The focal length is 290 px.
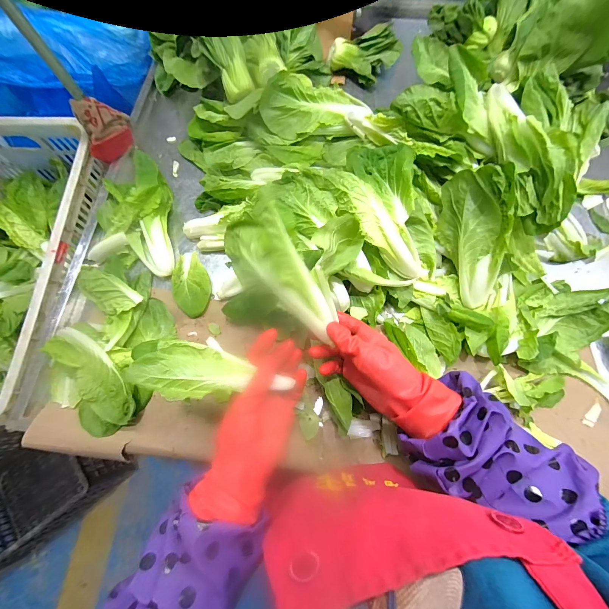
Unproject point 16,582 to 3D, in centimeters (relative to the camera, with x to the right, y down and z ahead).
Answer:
(-98.2, 94.9, 99.5)

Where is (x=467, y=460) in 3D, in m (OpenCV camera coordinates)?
(0.147, 0.141, 0.263)

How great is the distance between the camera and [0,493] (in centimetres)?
105.9

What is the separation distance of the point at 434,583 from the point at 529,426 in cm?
35.4

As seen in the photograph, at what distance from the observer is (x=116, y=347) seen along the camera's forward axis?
0.447 metres

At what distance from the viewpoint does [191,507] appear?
25.6 centimetres

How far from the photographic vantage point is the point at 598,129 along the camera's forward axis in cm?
48.2

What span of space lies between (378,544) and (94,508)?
1.341m

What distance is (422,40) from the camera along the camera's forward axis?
18.22 inches

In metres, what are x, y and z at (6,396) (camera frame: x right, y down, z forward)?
(-0.457, 0.141, 0.447)

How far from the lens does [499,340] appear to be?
16.07 inches

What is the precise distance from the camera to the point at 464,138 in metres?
0.463

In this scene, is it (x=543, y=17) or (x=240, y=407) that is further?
(x=543, y=17)

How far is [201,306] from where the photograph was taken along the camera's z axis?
500 mm

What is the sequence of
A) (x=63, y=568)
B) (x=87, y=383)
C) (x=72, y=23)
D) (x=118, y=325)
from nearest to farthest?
1. (x=87, y=383)
2. (x=118, y=325)
3. (x=72, y=23)
4. (x=63, y=568)

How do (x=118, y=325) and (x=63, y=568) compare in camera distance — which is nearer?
(x=118, y=325)

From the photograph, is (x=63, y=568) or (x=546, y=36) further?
(x=63, y=568)

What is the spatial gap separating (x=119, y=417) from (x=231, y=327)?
20.2cm

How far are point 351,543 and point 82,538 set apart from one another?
1.403 m

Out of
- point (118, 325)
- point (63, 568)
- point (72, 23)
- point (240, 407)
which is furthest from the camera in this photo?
point (63, 568)

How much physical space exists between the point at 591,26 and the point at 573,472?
60.0 cm

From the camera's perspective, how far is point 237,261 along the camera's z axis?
13.81 inches
